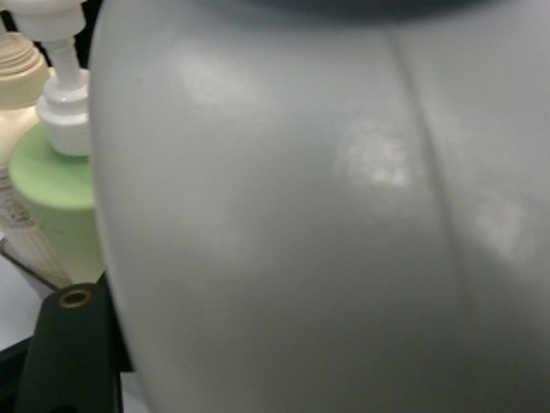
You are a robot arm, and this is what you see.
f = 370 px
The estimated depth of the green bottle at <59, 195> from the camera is fifteen centimetres.
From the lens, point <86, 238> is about seventeen centimetres away.
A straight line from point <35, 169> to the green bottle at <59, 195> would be two centimetres long.
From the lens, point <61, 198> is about fifteen centimetres away.
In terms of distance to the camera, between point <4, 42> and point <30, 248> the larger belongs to point <30, 248>.
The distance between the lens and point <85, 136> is fifteen centimetres.
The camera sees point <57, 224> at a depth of sixteen centimetres.
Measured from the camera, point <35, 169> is sixteen centimetres away.
